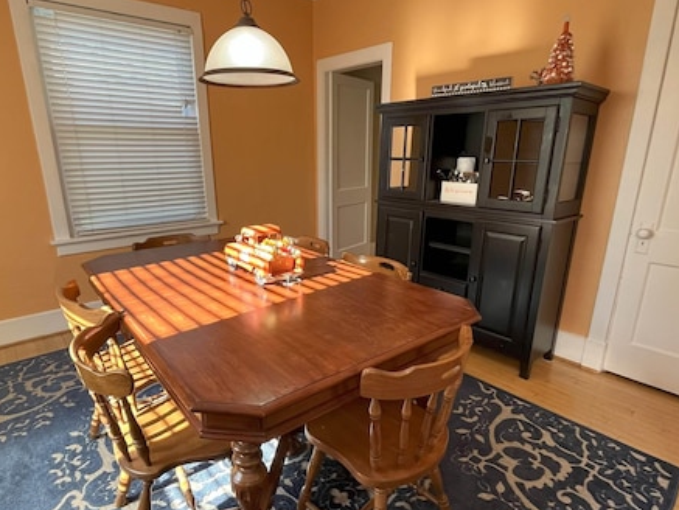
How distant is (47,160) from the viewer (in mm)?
2721

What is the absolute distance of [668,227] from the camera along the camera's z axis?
230 centimetres

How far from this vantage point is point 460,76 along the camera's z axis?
9.95ft

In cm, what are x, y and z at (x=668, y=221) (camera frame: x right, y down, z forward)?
(179, -18, 230)

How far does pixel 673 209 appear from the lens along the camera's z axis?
2.28 meters

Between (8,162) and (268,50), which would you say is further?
(8,162)

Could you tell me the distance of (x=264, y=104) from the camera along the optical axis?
3.75 metres

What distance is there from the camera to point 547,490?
5.52 feet

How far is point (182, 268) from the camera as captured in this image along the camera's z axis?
2.01 metres

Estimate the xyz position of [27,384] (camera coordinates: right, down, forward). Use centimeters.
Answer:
(-189, 78, 229)

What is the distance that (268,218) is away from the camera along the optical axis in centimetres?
403

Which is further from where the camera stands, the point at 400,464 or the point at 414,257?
the point at 414,257

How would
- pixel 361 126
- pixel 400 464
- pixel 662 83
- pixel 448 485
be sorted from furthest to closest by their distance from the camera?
pixel 361 126, pixel 662 83, pixel 448 485, pixel 400 464

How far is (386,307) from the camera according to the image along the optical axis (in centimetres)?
156

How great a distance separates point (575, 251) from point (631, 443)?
1.16m

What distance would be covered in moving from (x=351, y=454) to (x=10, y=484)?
152 centimetres

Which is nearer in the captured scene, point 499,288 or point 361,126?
point 499,288

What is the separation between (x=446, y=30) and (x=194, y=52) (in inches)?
77.5

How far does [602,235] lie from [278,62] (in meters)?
2.14

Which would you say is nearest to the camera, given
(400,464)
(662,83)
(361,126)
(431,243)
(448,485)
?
(400,464)

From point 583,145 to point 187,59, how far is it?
9.65ft

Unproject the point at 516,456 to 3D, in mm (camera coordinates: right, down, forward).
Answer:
(817, 939, 1872)

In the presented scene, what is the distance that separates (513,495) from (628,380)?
4.54 ft
